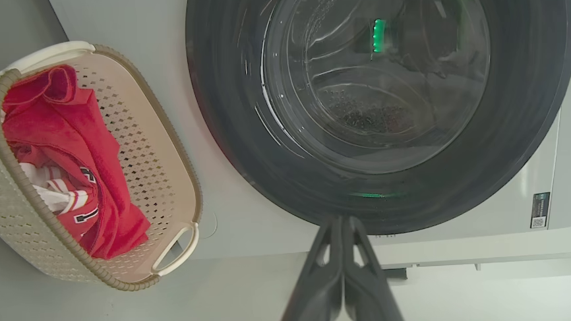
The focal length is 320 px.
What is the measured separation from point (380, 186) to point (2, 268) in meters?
0.503

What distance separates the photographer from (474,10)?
0.379 meters

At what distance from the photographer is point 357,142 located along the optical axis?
1.620 feet

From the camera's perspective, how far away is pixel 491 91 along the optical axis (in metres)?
0.392

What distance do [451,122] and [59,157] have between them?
0.496 meters

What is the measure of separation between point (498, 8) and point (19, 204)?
22.23 inches

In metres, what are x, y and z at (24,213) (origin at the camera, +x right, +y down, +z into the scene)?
(-0.268, 0.056, 0.363)

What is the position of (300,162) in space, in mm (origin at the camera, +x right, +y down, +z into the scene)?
(24, 4, 489)

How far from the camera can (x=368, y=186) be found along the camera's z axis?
1.571ft

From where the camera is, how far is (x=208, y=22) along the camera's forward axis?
432 millimetres

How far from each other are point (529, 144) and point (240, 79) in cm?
39.3

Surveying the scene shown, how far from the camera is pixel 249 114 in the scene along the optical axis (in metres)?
0.475

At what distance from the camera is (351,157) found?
19.30 inches

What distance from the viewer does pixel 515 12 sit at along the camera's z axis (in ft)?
1.131

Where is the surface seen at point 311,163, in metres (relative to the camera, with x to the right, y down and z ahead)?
(0.041, 0.005, 0.491)

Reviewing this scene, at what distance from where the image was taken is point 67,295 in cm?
50.7

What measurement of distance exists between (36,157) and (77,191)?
0.188 ft

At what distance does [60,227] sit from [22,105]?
149 millimetres
